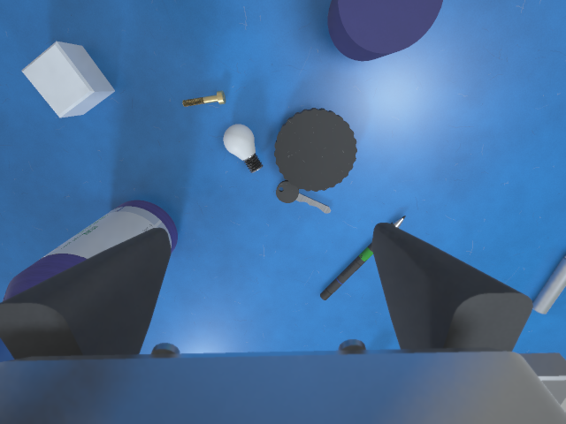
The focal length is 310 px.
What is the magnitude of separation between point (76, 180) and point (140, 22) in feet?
0.46

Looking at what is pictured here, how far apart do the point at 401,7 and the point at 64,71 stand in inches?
8.26

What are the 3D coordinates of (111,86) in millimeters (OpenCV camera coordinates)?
(-129, -95, 233)

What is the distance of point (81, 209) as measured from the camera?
0.897ft

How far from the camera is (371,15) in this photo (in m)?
0.16

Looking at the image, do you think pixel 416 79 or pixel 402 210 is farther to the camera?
pixel 402 210

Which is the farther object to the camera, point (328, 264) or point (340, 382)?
point (328, 264)

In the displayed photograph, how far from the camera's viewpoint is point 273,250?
281 millimetres

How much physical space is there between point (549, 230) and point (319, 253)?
19.5 centimetres

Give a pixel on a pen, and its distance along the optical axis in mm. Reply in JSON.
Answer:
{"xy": [352, 267], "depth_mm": 276}

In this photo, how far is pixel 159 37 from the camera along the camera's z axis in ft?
0.72

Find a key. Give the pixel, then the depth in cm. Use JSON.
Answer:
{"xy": [294, 194], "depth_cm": 25.6}

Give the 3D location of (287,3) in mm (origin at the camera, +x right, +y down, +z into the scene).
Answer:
(3, -140, 208)

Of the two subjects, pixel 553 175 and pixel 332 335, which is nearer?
pixel 553 175

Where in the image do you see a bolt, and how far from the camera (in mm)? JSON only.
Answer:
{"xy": [206, 100], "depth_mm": 227}

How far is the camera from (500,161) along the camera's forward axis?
0.24 m

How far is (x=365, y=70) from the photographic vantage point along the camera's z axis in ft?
0.73

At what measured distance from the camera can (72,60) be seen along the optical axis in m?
0.20

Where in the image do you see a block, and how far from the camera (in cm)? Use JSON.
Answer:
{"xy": [68, 79], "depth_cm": 20.5}

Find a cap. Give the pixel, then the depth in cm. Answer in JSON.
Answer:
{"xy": [315, 149], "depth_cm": 23.0}

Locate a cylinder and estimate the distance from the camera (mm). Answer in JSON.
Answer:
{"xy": [378, 26], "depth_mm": 161}

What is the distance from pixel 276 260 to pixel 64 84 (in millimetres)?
206

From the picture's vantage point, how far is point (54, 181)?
26.4cm
